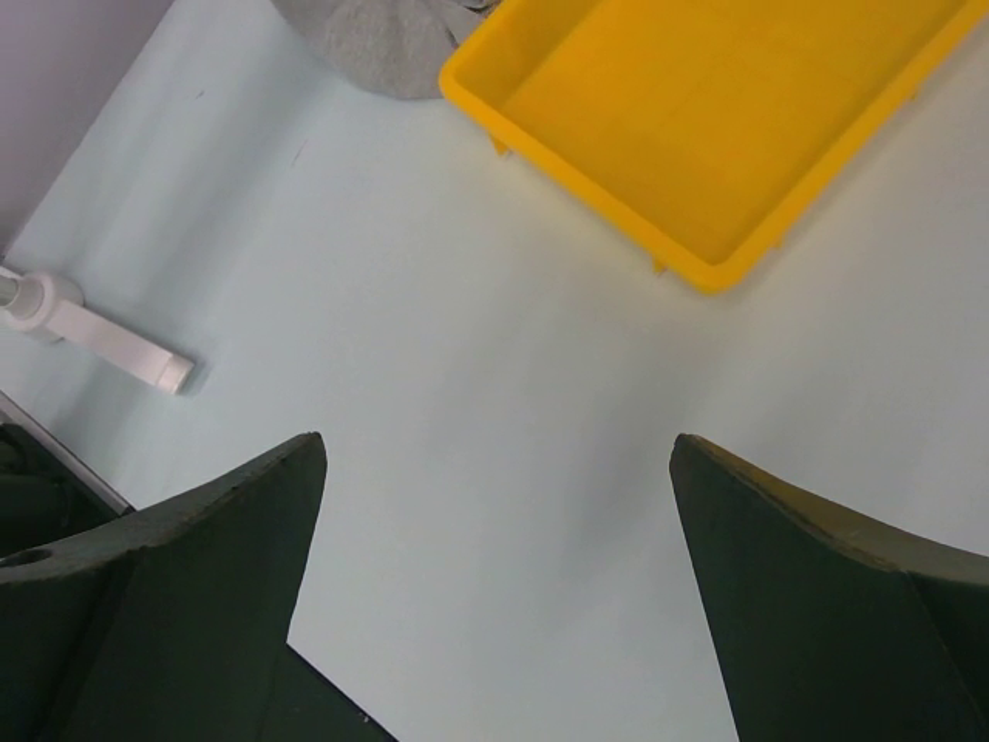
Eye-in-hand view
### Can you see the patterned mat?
No.

